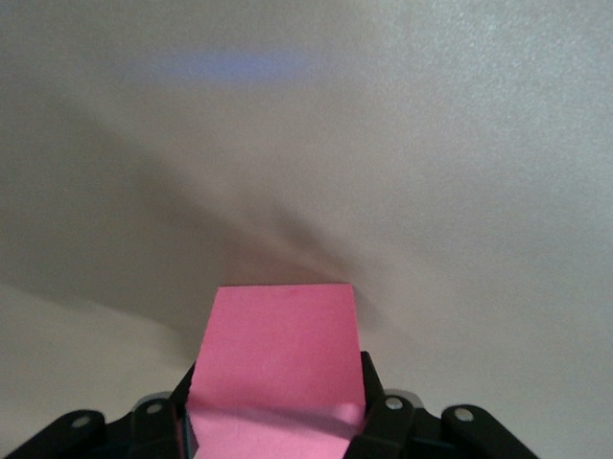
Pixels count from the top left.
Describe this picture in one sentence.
A pink block is held between the black fingers of a gripper in front of a plain grey surface.

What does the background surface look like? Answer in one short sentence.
It is a plain, pale grey surface with soft shadows on it.

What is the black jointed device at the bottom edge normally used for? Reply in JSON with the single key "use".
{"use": "gripping and holding objects"}

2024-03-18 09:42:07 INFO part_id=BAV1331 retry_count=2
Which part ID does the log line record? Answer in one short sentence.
The part ID is BAV1331.

what depth is the spot at pixel column 439, row 38 at
(Unit: cm) Number only.
11.3

